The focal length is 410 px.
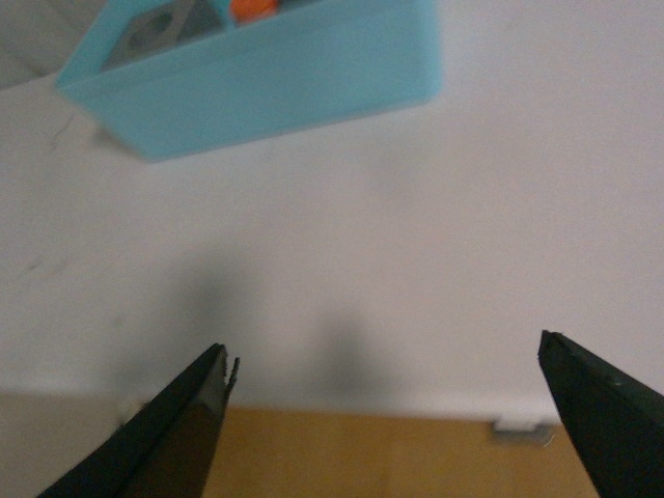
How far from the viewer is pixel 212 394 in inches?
3.50

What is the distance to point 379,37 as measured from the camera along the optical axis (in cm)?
27.1

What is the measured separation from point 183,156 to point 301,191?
148mm

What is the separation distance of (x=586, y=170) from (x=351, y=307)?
0.159 m

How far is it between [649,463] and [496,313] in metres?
0.156

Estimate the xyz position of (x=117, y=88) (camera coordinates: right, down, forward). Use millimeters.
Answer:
(-172, -132, 327)

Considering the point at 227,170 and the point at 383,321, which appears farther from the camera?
the point at 227,170

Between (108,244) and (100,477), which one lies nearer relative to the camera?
(100,477)

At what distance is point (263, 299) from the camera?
0.285 metres

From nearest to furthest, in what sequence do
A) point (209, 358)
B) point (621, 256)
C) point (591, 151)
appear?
point (209, 358)
point (621, 256)
point (591, 151)

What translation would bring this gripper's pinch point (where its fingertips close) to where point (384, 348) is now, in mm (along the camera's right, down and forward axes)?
(22, 32, 137)

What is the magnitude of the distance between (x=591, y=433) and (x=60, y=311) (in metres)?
0.407

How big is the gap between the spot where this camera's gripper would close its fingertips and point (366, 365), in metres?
0.143

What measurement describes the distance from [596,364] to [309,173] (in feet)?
0.847

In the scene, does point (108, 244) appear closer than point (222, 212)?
No

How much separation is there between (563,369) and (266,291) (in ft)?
0.720

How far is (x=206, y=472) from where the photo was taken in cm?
8.8

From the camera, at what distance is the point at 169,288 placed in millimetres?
324

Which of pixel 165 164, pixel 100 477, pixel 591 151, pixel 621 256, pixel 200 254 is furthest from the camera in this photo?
pixel 165 164

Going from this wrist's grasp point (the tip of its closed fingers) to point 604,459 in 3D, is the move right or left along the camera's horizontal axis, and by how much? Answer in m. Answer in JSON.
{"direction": "right", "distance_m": 0.045}

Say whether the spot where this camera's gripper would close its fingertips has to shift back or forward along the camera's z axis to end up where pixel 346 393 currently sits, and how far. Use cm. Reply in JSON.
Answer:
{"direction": "forward", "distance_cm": 13.5}

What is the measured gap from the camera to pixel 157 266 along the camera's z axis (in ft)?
1.117

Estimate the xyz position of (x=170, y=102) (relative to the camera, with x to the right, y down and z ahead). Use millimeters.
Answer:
(-131, -123, 333)

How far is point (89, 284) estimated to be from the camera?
363 mm

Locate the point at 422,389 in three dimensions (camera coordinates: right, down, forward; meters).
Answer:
(0.048, 0.072, 0.220)

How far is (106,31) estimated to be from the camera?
0.374 meters

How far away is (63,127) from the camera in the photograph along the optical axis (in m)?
0.511
